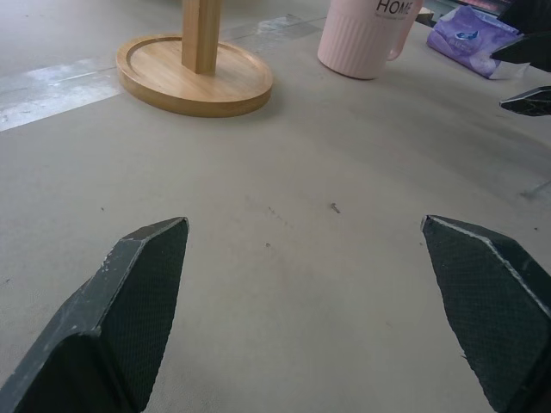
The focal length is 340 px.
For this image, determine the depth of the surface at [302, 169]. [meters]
Somewhere near 0.220 m.
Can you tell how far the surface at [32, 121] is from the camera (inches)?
7.7 in or so.
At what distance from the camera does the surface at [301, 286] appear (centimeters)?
It's 15.3 cm away.
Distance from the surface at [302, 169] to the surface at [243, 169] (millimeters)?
Somewhere around 39 mm.
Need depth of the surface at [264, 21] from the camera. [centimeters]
Roughly 42.4 cm from the viewpoint.
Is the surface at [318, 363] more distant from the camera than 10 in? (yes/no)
no
